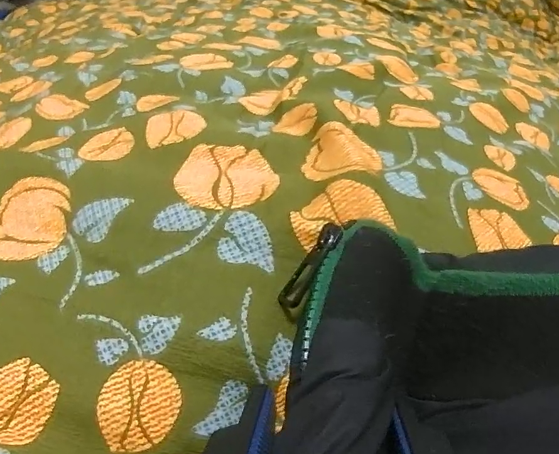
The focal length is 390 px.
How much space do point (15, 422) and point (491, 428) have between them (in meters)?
0.139

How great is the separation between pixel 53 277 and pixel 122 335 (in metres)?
0.038

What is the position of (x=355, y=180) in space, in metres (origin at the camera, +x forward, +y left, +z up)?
(0.174, -0.034, 0.022)

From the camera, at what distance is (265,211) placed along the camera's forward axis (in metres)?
0.152

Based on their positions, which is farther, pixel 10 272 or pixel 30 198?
pixel 30 198

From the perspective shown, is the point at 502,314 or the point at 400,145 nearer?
the point at 502,314

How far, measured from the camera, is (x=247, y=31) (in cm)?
40.1

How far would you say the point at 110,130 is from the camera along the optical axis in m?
0.196

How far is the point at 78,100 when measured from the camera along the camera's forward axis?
0.231 m

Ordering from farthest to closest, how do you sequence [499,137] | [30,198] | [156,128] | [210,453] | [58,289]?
[499,137] > [156,128] > [30,198] > [58,289] > [210,453]

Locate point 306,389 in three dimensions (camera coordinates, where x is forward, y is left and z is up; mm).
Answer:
(94, -7, -42)

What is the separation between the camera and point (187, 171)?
0.169 metres

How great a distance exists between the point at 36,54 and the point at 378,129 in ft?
1.401

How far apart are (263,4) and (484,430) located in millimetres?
696

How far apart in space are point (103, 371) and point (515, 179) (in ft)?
0.749

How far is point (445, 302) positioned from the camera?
9.4 cm

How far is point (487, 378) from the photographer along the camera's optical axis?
0.309 ft

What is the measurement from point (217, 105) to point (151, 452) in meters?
0.199

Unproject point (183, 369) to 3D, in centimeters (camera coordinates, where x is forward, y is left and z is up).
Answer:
(10.0, 2.7, -3.8)

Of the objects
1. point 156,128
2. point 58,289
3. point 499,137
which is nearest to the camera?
point 58,289

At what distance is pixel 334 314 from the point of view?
10.2 cm

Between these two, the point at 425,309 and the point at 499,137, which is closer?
the point at 425,309

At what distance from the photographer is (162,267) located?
0.126m
